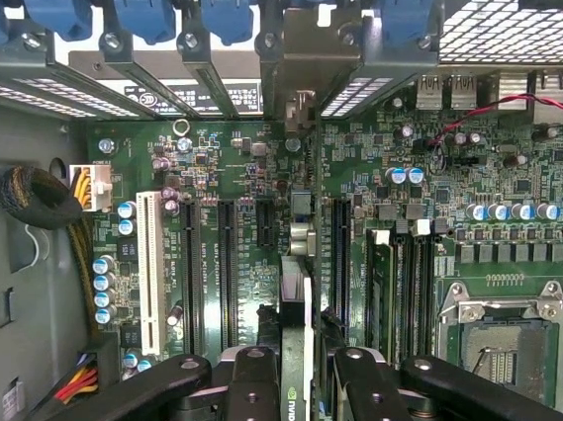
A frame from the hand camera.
- Moving sideways, through which edge could the white connector strip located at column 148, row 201 leave the frame after the shorter trip: left or right?
[A] right [B] left
- B
- Is there more horizontal room between the white connector strip and the right edge of the photo than between it and the left edge?
[A] no [B] yes
- B
